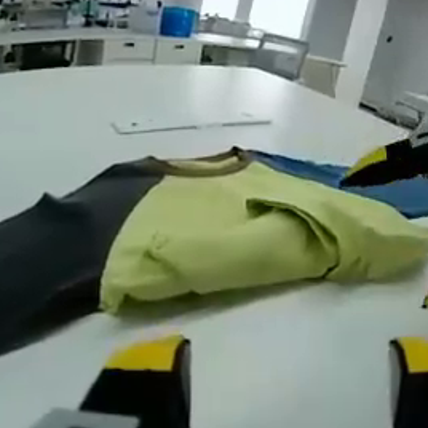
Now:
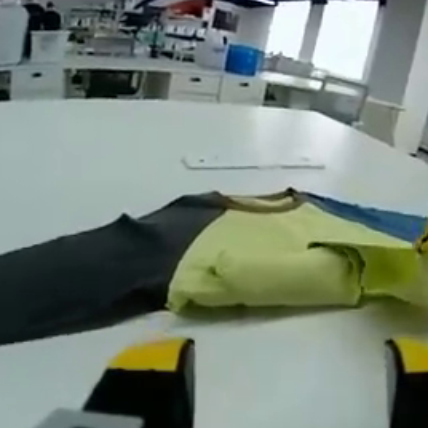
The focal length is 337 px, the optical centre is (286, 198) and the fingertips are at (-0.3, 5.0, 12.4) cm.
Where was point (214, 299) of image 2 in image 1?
[157, 290]
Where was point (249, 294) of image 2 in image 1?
[199, 278]
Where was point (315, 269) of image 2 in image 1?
[271, 240]
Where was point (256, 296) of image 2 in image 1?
[208, 280]
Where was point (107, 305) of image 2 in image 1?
[34, 314]
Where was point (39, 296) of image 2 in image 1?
out of view
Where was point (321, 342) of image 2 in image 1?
[291, 324]
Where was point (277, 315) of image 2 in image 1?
[236, 300]
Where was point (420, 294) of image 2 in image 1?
[392, 259]
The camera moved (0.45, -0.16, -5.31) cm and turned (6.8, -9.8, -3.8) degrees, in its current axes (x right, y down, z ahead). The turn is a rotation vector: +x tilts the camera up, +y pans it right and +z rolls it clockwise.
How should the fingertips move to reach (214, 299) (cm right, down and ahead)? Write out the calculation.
In image 1: (157, 290)
Lens distortion: large, but it mostly cancels out here
Without the rotation = (157, 290) rotated by (-6.8, 9.8, 3.8) degrees = (209, 322)
Shift in y = 322 - 299 = 23 px
Pixels from centre = 322 - 198 = 124 px
Depth = (focal length · move down - pixels from centre · move ahead) / shift = (337 · (-0.16) - 124 · (-5.31)) / 23 = (-53.92 - (-658.44)) / 23 = 604.52 / 23 = 26.3 cm
Right of the camera ≈ -5.8 cm
Down from the camera ≈ 8.2 cm
From the fingertips = (right, down, depth) - fingertips = (-5.8, 8.2, 26.3) - (-0.3, 5.0, 12.4) = (-5.5, 3.2, 13.9) cm
Is that point where the fingertips would close? no
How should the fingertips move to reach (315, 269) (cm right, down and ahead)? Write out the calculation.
In image 1: (271, 240)
Lens distortion: small
Without the rotation = (271, 240) rotated by (-6.8, 9.8, 3.8) degrees = (325, 283)
Shift in y = 283 - 269 = 14 px
Pixels from centre = 283 - 198 = 85 px
Depth = (focal length · move down - pixels from centre · move ahead) / shift = (337 · (-0.16) - 85 · (-5.31)) / 14 = (-53.92 - (-451.35)) / 14 = 397.43 / 14 = 28.4 cm
Right of the camera = (x - centre x) · depth / focal length = (315 - 286) · 28.4 / 337 = 2.4 cm
Down from the camera = (y - centre y) · depth / focal length = (269 - 198) · 28.4 / 337 = 6.0 cm
From the fingertips = (right, down, depth) - fingertips = (2.4, 6.0, 28.4) - (-0.3, 5.0, 12.4) = (2.7, 1.0, 16.0) cm
Is that point where the fingertips would close? no
